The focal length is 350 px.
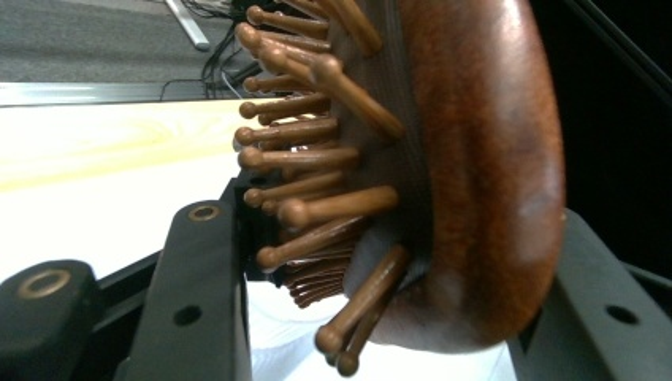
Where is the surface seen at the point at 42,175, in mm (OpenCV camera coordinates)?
(-243, -13, 282)

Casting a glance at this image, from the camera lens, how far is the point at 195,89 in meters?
1.375

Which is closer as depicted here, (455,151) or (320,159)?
(455,151)

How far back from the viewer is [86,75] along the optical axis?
1.116 metres

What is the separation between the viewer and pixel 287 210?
7.2 cm

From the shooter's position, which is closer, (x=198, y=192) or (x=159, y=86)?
(x=198, y=192)

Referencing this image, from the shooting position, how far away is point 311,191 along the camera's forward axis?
3.56 inches

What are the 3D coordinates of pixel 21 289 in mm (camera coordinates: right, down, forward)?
(-57, 18, 62)

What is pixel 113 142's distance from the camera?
34.0 cm

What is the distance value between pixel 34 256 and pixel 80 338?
24.5cm

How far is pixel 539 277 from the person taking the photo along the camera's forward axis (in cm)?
5.5

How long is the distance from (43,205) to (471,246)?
32.2 cm

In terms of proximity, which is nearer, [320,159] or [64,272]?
[64,272]

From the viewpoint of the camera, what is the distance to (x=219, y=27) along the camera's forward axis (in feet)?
5.485

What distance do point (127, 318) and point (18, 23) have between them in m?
1.467

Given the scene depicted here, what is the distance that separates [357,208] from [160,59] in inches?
60.80

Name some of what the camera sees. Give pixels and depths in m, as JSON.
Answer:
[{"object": "wooden bristles", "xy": [311, 186], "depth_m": 0.090}]

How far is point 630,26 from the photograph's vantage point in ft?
3.023
